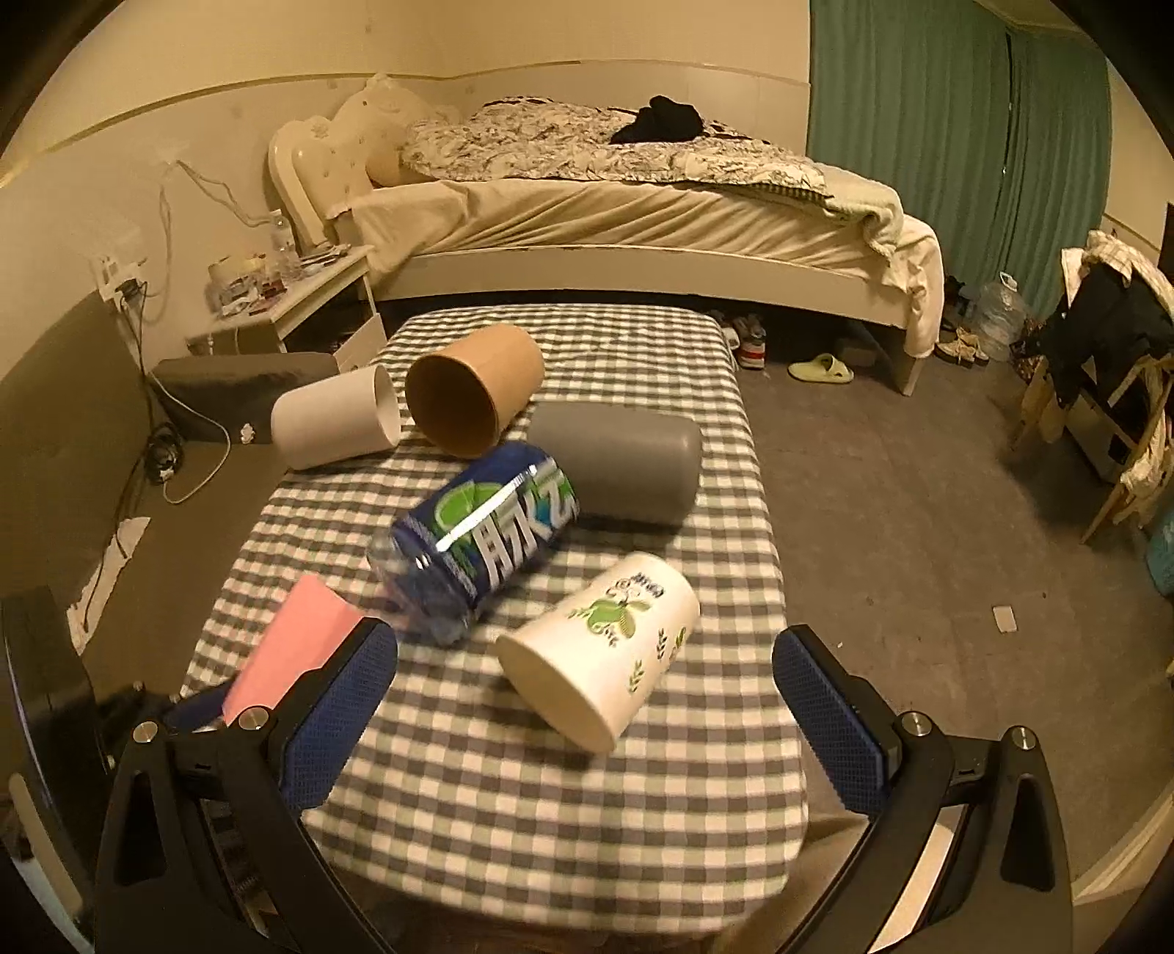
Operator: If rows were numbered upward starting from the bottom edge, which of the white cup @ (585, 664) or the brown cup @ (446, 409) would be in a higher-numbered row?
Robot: the brown cup
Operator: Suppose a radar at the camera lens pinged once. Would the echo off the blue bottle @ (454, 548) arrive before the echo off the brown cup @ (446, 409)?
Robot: yes
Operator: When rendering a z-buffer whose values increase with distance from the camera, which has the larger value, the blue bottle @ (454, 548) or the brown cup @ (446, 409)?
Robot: the brown cup
